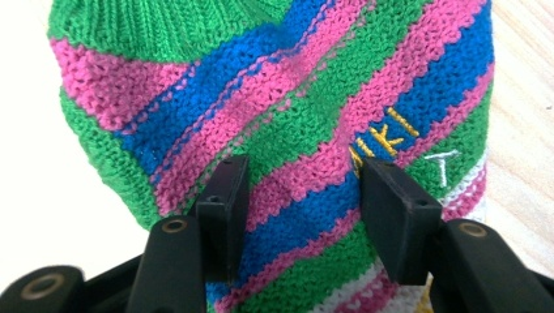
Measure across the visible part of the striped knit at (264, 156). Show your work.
Real size ≈ 12.1 cm
Edges: (88, 156), (484, 156)
Size in the image = 484 - 88 = 396 px
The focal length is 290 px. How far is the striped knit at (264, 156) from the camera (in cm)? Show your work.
Distance = focal length × real size / size in the image = 290 × 12.1 / 396 = 8.9 cm
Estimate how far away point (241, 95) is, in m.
0.088
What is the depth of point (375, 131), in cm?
9.2
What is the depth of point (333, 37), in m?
0.092
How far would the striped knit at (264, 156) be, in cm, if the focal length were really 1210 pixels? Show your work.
Distance = focal length × real size / size in the image = 1210 × 12.1 / 396 = 37.0 cm
